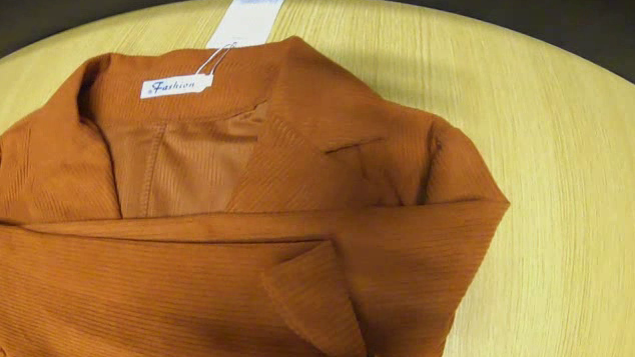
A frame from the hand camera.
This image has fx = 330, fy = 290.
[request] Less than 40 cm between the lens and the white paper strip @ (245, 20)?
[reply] yes
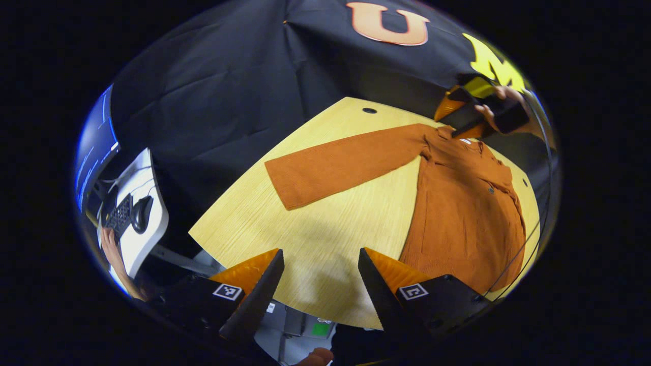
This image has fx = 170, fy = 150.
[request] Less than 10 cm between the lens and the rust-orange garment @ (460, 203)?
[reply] no
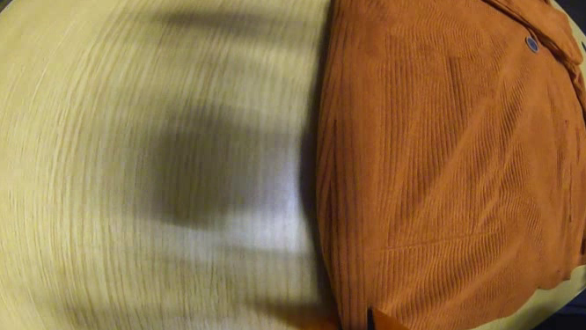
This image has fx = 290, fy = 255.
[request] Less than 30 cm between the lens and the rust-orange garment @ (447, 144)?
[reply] yes
